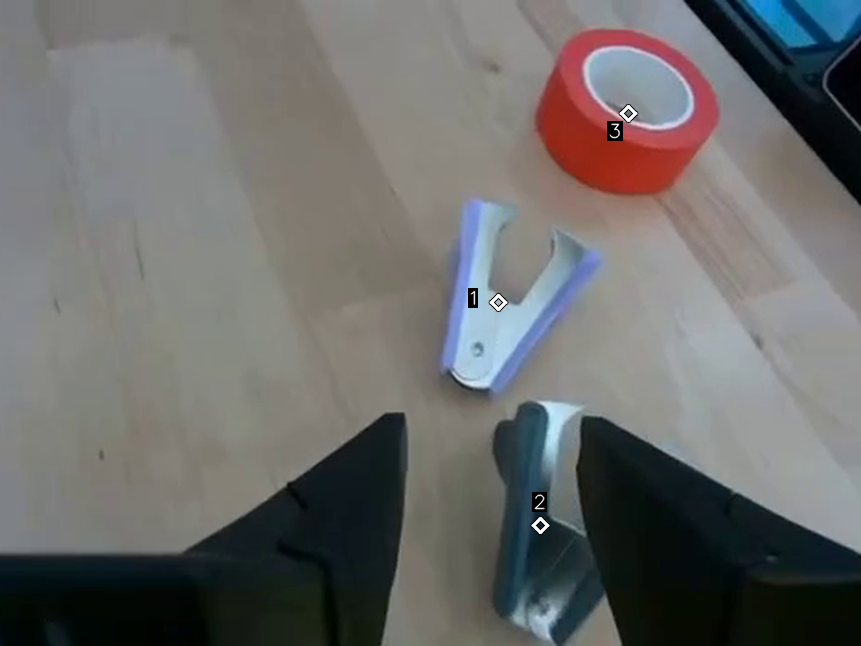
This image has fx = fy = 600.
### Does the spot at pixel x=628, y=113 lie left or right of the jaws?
right

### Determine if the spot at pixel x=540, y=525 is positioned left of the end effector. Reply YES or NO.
NO

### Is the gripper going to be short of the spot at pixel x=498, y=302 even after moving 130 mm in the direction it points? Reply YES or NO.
NO

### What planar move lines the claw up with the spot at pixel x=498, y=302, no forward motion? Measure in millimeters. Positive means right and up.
(8, 5)

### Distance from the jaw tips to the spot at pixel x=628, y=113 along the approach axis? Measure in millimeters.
143

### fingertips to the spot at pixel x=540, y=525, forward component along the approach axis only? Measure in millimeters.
14

